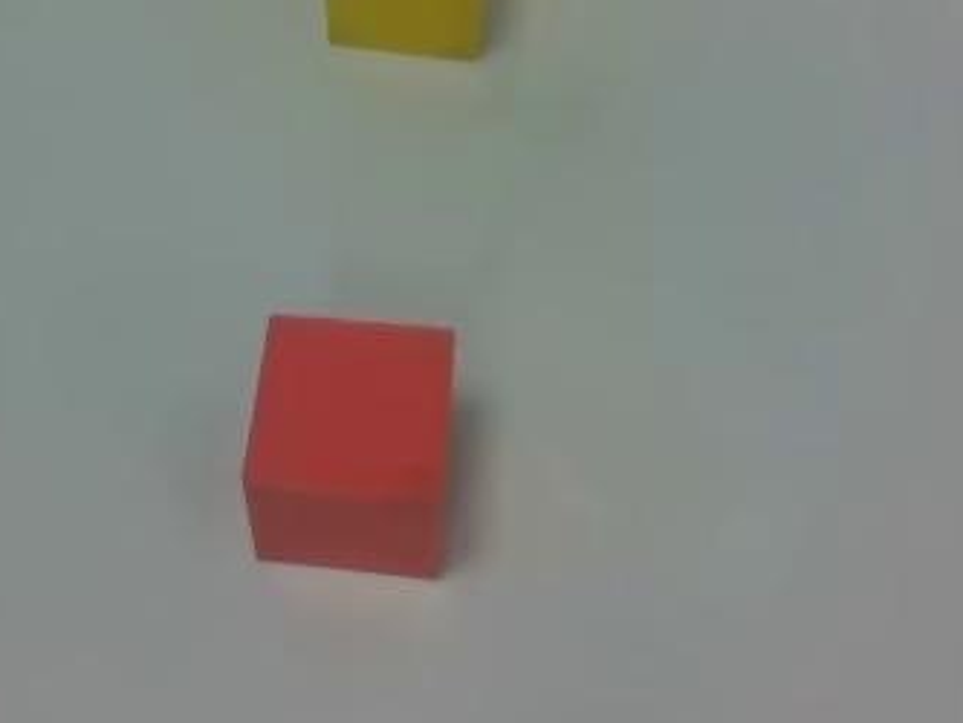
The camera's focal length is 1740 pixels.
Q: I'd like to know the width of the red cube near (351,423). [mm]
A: 41 millimeters
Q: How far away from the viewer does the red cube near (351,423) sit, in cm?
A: 35.9 centimeters
